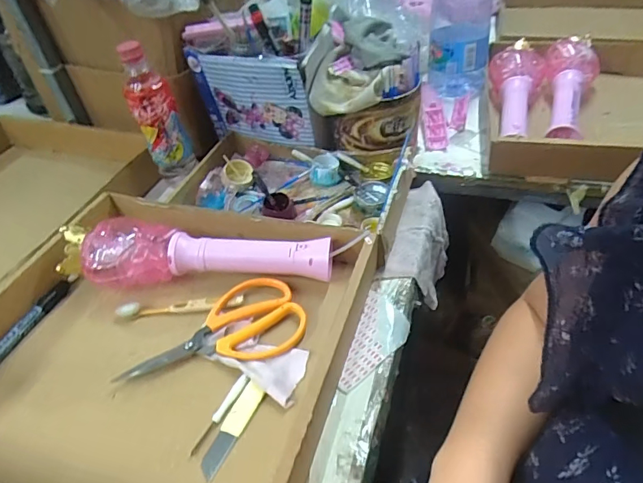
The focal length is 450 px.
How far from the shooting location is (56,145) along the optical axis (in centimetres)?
75.8

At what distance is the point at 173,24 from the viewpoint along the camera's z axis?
0.592m

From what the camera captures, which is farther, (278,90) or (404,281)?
(278,90)

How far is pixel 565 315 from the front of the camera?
0.267m

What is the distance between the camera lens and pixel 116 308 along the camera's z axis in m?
0.503

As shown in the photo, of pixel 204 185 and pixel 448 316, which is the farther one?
pixel 448 316

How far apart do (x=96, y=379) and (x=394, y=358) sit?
0.297 m

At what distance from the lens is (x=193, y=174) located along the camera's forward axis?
639 mm

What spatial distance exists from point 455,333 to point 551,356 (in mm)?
764

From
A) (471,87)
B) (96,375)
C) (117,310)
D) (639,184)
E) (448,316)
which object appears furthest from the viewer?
(448,316)

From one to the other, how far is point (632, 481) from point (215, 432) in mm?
305

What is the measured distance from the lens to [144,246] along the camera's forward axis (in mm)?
504

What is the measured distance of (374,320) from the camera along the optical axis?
477 millimetres

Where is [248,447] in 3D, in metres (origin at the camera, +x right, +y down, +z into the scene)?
(-0.062, 0.175, 0.381)

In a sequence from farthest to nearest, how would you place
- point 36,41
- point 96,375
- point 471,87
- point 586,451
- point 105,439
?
point 471,87
point 36,41
point 96,375
point 105,439
point 586,451

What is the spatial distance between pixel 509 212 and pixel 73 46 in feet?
2.528

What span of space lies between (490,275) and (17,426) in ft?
2.422

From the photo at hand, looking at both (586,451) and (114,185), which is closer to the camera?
(586,451)

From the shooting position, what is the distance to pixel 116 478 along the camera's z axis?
372 millimetres

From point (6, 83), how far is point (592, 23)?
1.349 meters

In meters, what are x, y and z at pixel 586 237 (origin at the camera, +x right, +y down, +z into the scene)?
(0.129, -0.002, 0.219)

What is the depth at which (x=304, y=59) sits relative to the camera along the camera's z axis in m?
0.565

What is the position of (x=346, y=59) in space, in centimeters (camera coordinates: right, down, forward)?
(3.4, -24.7, 61.1)
